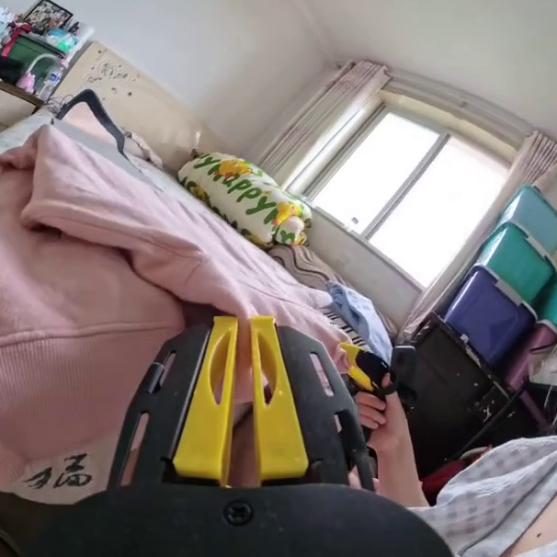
**Question:** Is the spot at (x=461, y=248) farther from the camera than the spot at (x=389, y=203)? (yes/no)
**Answer:** No

**Question:** Is the spot at (x=339, y=125) farther from the camera than the spot at (x=407, y=300)? (yes/no)
**Answer:** Yes

**Question:** Is the spot at (x=468, y=299) farther from the camera than the spot at (x=413, y=188)? (yes/no)
**Answer:** No

**Question:** Does the gap between the lens and the spot at (x=316, y=437) exceed 0.049 m? (yes/no)
**Answer:** Yes

**Question:** Give me the direct distance from the spot at (x=468, y=299) to the spot at (x=407, y=300).
**Answer:** 0.65 m

**Question:** What's the as-the-crow-flies distance from the spot at (x=461, y=248) to the spot at (x=413, y=188)?
**Answer:** 0.87 m

**Question:** Can you measure the spot at (x=339, y=125) to the spot at (x=316, y=437)?
**Answer:** 2.85 m

